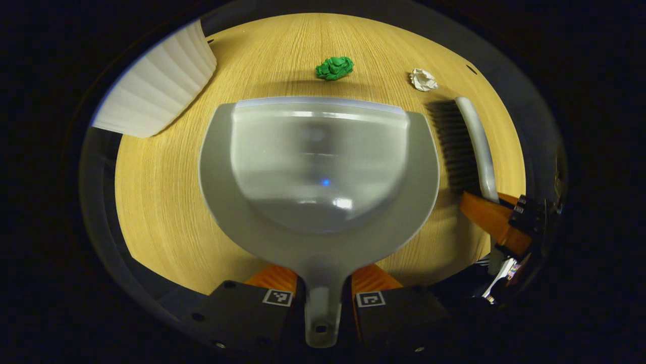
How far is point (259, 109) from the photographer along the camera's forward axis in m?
0.130

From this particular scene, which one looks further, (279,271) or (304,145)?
(304,145)

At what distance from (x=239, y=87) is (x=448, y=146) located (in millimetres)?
267

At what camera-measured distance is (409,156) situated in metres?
0.143

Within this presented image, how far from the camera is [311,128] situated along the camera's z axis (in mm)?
139

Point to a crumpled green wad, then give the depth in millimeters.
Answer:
(334, 67), 129 millimeters

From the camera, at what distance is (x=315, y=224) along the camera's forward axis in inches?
5.48

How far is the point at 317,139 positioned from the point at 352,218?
8.6 centimetres

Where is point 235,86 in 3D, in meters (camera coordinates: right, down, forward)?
(-0.103, -0.131, 0.136)

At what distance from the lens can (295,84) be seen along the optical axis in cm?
14.4

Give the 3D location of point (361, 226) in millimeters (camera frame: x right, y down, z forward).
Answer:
(35, 43, 138)

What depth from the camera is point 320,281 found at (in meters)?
0.093

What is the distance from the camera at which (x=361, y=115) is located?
137 millimetres

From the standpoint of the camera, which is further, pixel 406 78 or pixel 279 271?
pixel 406 78

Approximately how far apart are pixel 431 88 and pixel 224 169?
28.0 cm

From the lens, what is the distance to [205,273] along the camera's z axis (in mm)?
130

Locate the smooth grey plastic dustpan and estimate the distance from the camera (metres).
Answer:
(320,171), 0.142 metres

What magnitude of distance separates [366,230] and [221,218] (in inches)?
4.72
